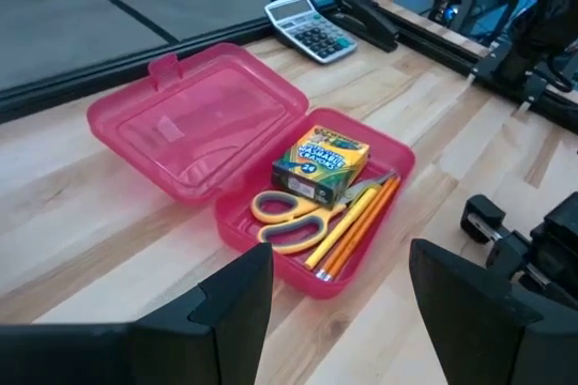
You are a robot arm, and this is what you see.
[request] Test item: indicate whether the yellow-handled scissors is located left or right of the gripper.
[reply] Easy: left.
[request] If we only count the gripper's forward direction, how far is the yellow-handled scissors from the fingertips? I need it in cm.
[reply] 22.2 centimetres.
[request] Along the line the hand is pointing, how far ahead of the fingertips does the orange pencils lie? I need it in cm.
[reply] That'd be 22.4 centimetres.
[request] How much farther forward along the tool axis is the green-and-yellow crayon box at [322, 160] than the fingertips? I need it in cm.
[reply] 26.2 centimetres in the pointing direction.
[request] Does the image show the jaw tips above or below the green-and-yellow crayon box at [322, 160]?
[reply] The jaw tips appear below the green-and-yellow crayon box at [322, 160] in the image.
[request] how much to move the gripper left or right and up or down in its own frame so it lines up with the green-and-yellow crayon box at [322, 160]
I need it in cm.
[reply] Move the gripper 0.3 centimetres right and 3.5 centimetres down.
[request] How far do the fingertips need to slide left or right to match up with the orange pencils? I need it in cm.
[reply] It's 4.4 centimetres right.
